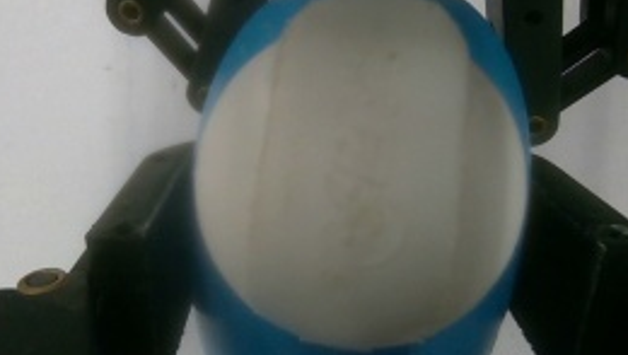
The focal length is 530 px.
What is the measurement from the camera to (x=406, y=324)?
7.5 centimetres

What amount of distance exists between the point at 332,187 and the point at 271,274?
0.59 inches

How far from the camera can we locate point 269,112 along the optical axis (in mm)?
70

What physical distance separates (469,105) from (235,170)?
0.033m

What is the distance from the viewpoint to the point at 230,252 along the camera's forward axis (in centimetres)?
7.4

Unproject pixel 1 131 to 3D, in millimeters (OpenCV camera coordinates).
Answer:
(-178, -26, 288)

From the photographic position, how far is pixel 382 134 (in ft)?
0.227

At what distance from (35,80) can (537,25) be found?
276mm

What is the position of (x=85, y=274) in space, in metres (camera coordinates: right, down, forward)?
(-0.032, 0.014, 0.072)

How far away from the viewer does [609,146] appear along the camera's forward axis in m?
0.271

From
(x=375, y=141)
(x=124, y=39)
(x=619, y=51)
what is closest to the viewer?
(x=375, y=141)

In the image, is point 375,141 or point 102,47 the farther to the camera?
point 102,47

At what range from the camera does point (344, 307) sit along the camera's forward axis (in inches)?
2.89

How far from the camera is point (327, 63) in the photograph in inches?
2.75

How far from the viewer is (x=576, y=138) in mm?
272

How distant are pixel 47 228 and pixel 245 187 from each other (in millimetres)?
257

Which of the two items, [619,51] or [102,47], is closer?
[619,51]

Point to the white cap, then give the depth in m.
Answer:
(356,201), 0.070 m
